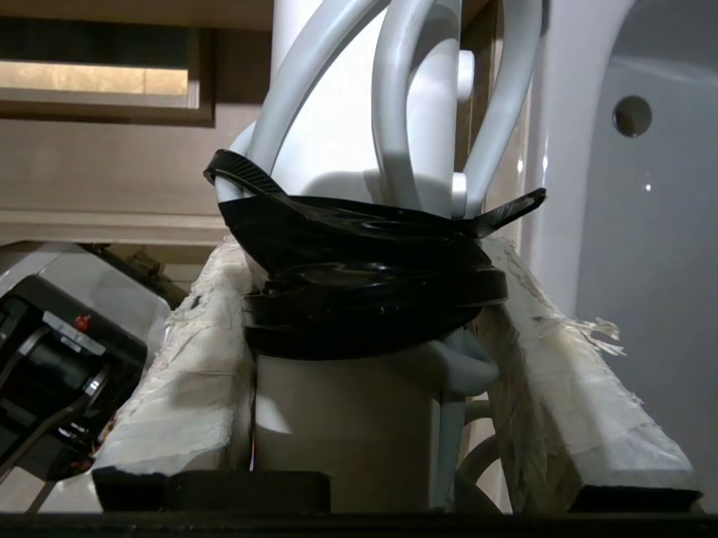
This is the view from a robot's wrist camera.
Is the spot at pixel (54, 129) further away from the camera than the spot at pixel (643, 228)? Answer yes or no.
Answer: no
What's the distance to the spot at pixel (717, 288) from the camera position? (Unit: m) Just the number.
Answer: 0.989
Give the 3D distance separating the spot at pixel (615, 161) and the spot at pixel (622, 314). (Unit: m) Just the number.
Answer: 0.303
